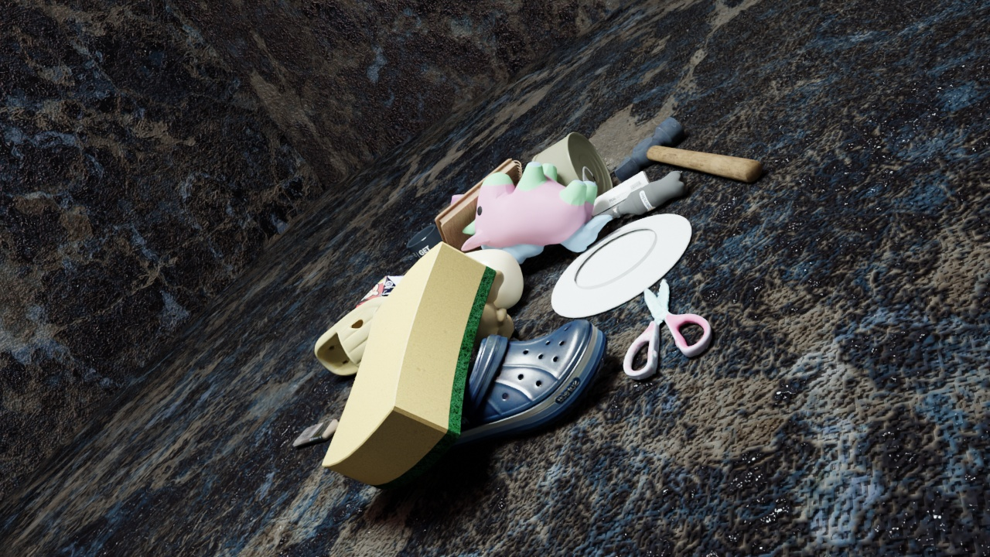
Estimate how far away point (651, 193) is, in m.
0.993
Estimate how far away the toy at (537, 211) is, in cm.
106.4
